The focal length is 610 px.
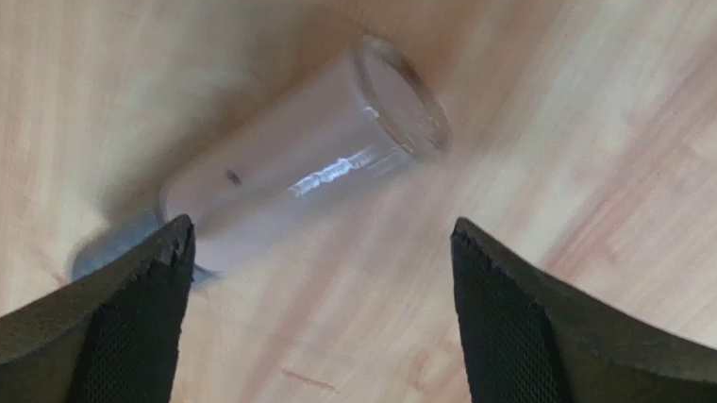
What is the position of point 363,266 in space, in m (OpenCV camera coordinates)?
(0.001, 0.020, 0.193)

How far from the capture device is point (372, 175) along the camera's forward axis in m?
0.138

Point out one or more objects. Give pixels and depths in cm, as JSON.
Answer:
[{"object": "pinkish tube", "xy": [303, 161], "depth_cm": 13.8}]

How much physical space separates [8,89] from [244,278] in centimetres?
9.3

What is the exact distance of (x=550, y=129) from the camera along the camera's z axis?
0.156 metres

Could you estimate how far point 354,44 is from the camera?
148 millimetres

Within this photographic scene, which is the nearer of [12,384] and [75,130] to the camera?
[12,384]

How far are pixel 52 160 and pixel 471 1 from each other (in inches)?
5.28

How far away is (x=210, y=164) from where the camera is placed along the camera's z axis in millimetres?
152

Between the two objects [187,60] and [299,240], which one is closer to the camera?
[187,60]

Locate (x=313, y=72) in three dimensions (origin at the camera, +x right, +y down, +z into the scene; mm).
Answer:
(-12, -33, 155)

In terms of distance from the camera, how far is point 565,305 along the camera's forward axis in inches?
3.78

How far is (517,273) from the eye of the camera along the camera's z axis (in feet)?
0.362

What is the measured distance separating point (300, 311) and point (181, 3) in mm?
109

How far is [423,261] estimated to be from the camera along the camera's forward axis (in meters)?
0.188

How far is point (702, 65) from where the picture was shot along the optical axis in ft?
0.460

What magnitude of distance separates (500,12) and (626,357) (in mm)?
89

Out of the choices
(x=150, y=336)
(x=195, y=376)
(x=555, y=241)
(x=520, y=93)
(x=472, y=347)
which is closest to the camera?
(x=150, y=336)
